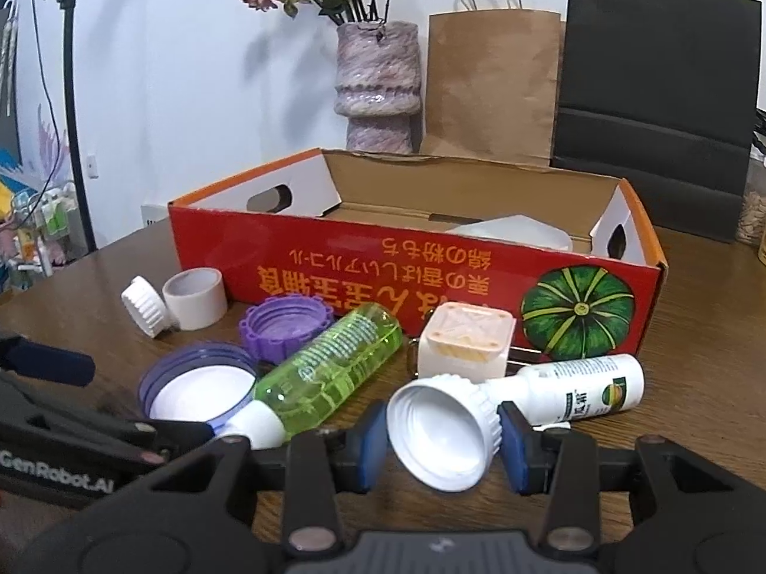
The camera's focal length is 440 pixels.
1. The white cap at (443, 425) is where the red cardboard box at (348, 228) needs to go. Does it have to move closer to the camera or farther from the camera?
closer
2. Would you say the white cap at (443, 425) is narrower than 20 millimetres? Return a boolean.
false
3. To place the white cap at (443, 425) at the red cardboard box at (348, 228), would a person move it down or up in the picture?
up
